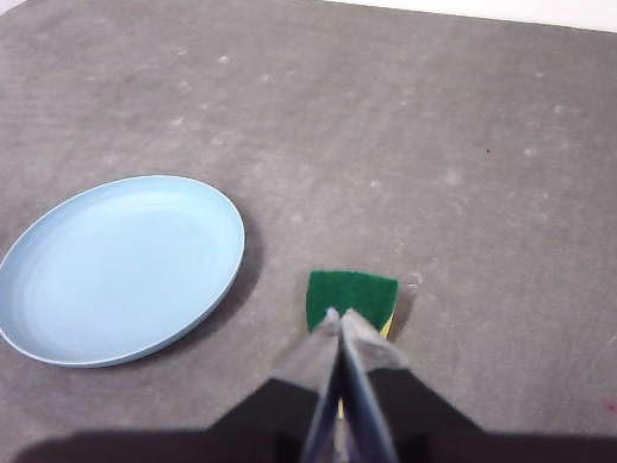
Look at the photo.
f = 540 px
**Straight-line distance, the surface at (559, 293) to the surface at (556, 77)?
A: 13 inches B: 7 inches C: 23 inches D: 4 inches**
A

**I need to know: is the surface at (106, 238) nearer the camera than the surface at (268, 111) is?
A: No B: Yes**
B

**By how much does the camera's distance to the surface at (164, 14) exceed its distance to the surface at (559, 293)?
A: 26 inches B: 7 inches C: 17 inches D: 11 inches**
C

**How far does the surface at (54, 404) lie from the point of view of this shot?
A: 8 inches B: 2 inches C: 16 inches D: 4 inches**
C

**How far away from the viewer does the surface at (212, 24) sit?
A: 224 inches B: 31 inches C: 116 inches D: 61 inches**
B

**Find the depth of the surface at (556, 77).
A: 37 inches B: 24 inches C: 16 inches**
B

